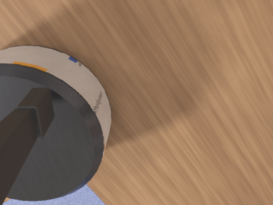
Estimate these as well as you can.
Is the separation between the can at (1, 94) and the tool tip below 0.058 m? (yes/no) No.
